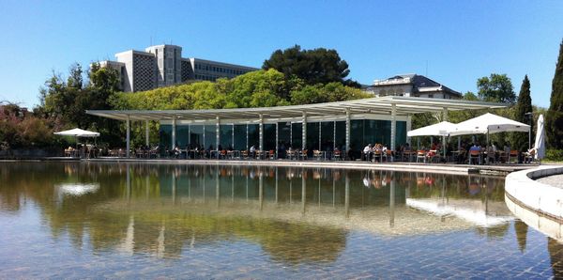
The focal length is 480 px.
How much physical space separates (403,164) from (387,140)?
259 inches

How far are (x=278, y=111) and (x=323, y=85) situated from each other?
82.1 ft

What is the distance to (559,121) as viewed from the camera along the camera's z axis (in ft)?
98.9

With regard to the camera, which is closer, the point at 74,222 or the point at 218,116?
the point at 74,222

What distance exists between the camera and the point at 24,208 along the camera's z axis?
9812mm

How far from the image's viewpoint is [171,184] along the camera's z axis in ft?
50.2

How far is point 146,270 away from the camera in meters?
5.26

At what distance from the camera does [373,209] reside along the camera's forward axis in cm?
978

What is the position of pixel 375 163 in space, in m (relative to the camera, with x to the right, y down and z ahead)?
(4.83, 1.18, 24.38)

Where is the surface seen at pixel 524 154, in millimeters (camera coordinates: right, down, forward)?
(12043, 719, 23531)

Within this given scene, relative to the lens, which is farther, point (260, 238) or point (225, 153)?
point (225, 153)

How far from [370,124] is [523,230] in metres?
21.7

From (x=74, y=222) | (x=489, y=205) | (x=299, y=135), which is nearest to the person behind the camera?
(x=74, y=222)

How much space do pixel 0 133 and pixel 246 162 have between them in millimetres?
19139

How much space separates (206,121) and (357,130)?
12278 mm

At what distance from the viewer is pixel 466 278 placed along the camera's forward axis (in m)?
4.99

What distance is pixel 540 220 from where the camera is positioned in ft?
27.9

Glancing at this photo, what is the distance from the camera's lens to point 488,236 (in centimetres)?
711

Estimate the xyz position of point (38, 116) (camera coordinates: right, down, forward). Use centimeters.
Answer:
(-2090, -205, 4084)

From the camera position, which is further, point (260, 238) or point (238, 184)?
point (238, 184)

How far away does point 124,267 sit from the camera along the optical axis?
17.6 feet

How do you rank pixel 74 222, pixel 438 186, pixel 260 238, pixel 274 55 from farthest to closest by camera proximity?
pixel 274 55 > pixel 438 186 > pixel 74 222 > pixel 260 238

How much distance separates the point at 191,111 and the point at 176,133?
581cm
